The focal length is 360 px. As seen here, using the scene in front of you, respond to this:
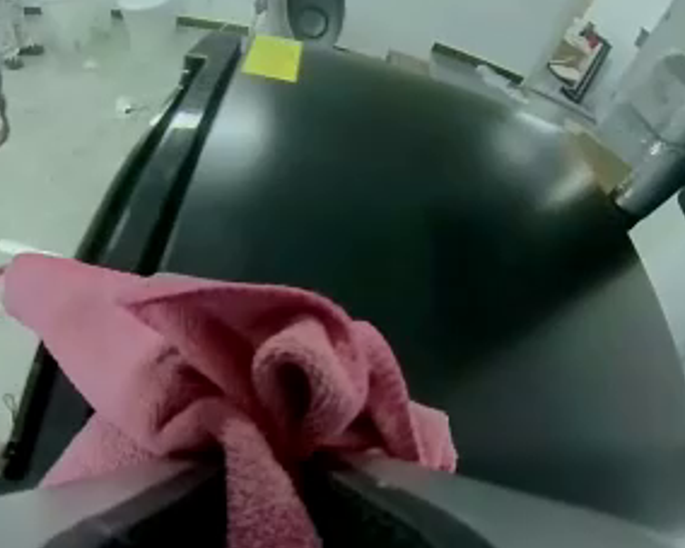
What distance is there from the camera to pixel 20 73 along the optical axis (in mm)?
1897

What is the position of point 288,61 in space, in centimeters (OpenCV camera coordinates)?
(-3.8, -17.1, 26.6)

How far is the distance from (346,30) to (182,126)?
335.2 centimetres

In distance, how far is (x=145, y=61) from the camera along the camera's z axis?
2.29 m

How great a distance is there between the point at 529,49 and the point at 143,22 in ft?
10.87

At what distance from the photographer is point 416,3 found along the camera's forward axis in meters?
2.68

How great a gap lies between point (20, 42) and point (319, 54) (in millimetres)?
3432

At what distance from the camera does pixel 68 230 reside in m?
1.47

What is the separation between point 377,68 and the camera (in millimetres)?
296

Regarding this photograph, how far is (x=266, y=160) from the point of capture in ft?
0.68

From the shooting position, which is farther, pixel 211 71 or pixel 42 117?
pixel 42 117

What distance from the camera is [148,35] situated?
7.387ft

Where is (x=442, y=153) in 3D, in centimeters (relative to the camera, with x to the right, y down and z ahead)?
(7.5, -8.7, 26.1)

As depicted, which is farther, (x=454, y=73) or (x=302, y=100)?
(x=454, y=73)

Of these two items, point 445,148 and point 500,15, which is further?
point 500,15

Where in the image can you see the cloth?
(227,363)

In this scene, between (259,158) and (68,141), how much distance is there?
2.30 m

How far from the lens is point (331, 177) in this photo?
21.6 centimetres
